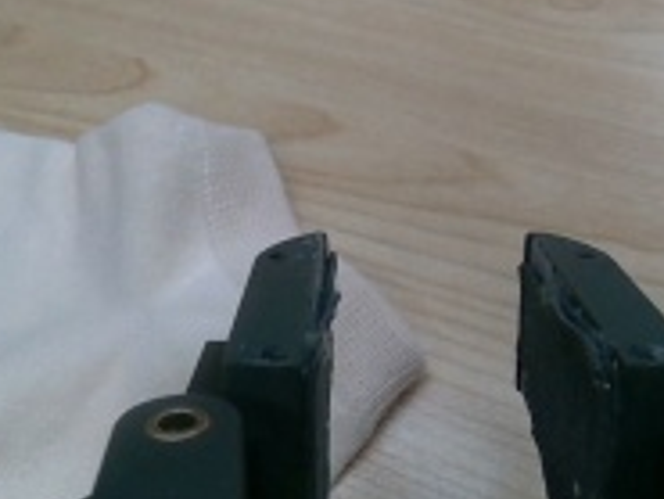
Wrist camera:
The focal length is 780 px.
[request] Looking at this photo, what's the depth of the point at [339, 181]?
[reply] 16.4 centimetres.
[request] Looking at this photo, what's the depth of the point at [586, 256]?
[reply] 9.4 centimetres.
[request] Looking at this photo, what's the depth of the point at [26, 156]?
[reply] 17.4 centimetres.
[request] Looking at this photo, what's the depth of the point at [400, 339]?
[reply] 14.0 centimetres.
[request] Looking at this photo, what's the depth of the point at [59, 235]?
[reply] 16.8 centimetres.
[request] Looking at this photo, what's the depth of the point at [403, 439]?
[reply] 13.3 centimetres.
